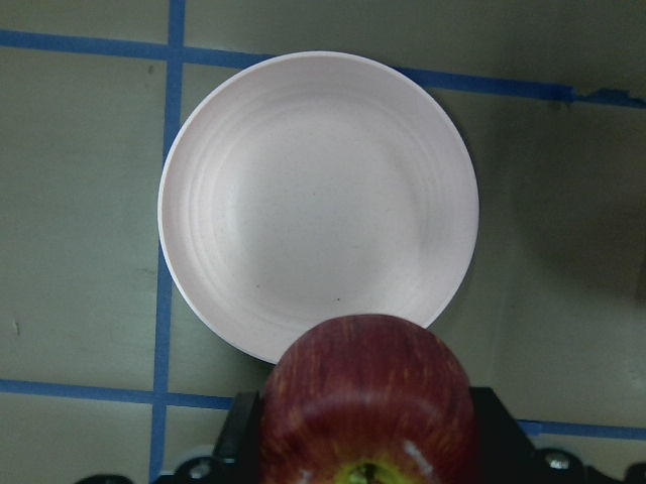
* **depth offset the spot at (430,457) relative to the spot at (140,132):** -174 millimeters
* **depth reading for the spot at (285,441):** 139 millimeters
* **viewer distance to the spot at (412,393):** 141 millimeters
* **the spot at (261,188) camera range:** 312 millimeters
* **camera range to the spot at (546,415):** 350 millimeters
